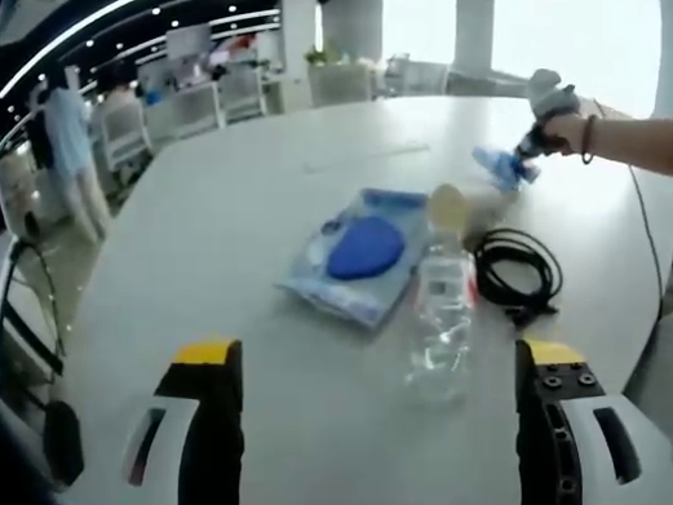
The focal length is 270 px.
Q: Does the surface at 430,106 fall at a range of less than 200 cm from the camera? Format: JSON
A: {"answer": true}
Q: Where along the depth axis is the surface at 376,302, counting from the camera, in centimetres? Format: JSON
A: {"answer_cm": 24.4}
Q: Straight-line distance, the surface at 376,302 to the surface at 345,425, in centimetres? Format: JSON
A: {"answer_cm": 11.3}
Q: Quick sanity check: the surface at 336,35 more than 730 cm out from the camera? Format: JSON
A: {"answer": false}
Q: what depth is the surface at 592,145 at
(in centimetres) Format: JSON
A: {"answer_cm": 21.2}
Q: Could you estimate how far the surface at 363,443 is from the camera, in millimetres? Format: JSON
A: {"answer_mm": 162}
